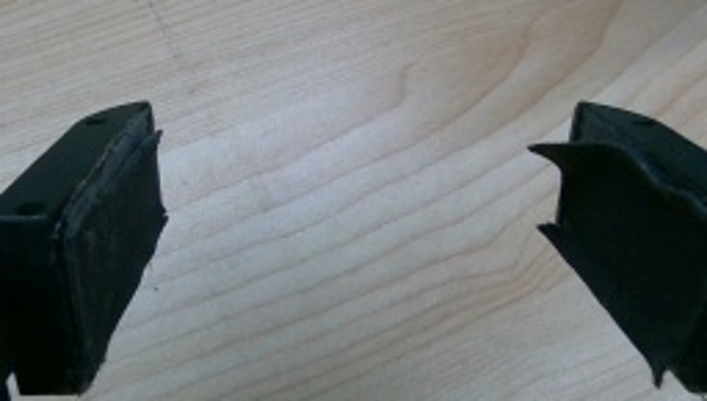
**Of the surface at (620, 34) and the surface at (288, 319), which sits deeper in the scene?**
surface at (620, 34)

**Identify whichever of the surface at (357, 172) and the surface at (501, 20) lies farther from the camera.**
surface at (501, 20)

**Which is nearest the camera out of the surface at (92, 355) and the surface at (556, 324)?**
surface at (92, 355)

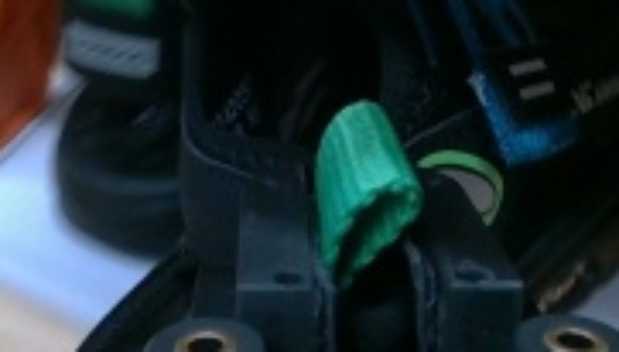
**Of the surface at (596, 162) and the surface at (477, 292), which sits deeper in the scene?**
surface at (596, 162)

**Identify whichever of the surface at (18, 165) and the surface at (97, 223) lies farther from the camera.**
surface at (18, 165)

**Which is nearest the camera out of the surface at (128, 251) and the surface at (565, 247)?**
surface at (565, 247)

